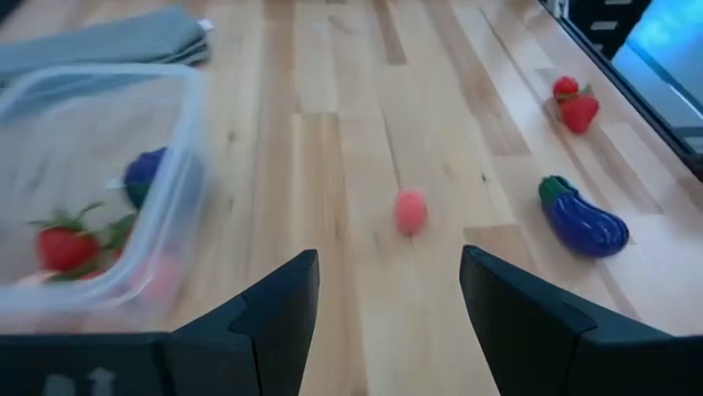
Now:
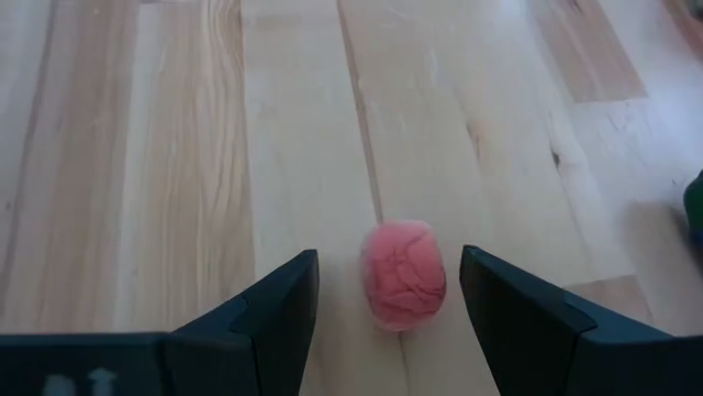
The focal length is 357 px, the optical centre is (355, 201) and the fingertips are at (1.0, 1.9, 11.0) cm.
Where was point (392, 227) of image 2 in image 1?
[407, 193]
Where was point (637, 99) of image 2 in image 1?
[526, 155]
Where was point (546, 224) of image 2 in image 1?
[477, 203]
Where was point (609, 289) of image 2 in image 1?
[504, 229]
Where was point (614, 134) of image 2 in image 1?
[513, 170]
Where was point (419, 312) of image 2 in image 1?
[416, 219]
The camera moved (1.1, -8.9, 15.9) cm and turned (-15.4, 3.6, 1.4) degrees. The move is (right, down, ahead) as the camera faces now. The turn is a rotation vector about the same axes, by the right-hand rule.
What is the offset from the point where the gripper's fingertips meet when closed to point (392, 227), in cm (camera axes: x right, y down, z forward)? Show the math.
Match in image 1: (407, 193)
Lens distortion: small
With the camera's turn undone = (407, 193) rotated by (15.4, -3.6, -1.4) degrees = (384, 93)
Parallax in y = 93 - 227 = -134 px
Pixels from centre = 93 - 201 = -108 px
Depth = (focal length × move down - pixels from centre × move ahead) / parallax = (357 × (-8.9) - (-108) × 15.9) / (-134) = (-3177.3 - (-1717.2)) / (-134) = -1460.1 / (-134) = 10.9 cm
Right of the camera = (x - centre x) × depth / focal length = (392 - 355) × 10.9 / 357 = 1.1 cm
Down from the camera = (y - centre y) × depth / focal length = (227 - 201) × 10.9 / 357 = 0.8 cm
From the fingertips = (right, down, depth) - fingertips = (1.1, 0.8, 10.9) - (1.0, 1.9, 11.0) = (0.1, -1.1, -0.1) cm
Would closing now pinch that exact spot? maybe
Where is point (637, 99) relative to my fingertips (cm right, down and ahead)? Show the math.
Match in image 1: (526, 155)
Lens distortion: small
With the camera's turn undone = (526, 155) rotated by (15.4, -3.6, -1.4) degrees = (508, 50)
Parallax in x = 508 - 637 = -129 px
Pixels from centre = 508 - 355 = 153 px
Depth = (focal length × move right - pixels from centre × move ahead) / parallax = (357 × 1.1 - 153 × 15.9) / (-129) = (392.7 - 2432.7) / (-129) = -2040 / (-129) = 15.8 cm
Right of the camera ≈ 12.7 cm
Down from the camera ≈ -4.6 cm
From the fingertips = (right, down, depth) - fingertips = (12.7, -4.6, 15.8) - (1.0, 1.9, 11.0) = (11.7, -6.5, 4.8) cm
Would closing now pinch that exact spot? no
